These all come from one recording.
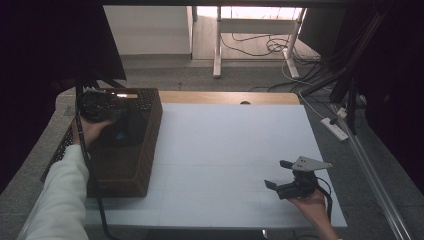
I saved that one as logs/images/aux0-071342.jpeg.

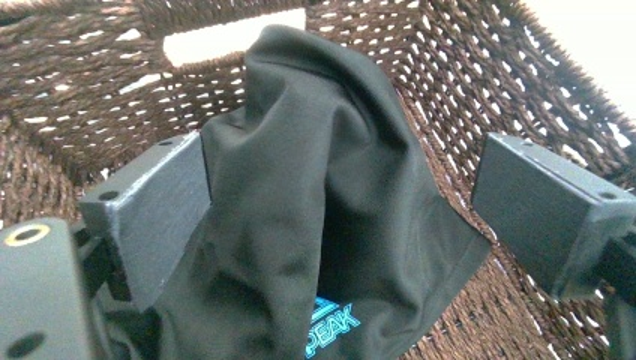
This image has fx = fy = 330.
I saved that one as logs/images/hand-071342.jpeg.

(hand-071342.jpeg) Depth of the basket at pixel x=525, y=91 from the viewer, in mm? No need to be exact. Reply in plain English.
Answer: I'd say 160 mm.
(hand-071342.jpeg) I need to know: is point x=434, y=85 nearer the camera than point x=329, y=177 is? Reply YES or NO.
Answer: NO
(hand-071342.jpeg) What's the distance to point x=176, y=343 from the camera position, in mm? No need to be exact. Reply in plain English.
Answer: Approximately 144 mm.
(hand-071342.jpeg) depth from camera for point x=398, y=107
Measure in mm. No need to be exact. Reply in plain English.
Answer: About 137 mm from the camera.
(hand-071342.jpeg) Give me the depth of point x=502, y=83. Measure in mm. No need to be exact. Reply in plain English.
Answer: Point x=502, y=83 sits about 172 mm away.
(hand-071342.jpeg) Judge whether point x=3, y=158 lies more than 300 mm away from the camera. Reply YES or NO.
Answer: NO
